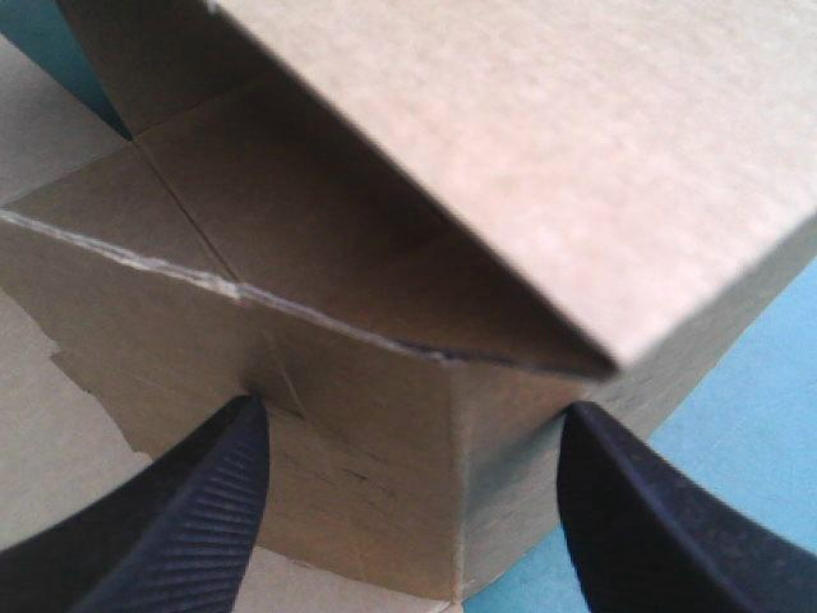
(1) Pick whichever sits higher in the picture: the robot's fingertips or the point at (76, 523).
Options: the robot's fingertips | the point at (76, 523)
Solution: the robot's fingertips
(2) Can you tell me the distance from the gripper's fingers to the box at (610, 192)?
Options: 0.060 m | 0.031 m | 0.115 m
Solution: 0.060 m
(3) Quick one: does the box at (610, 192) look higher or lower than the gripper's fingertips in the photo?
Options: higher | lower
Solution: higher
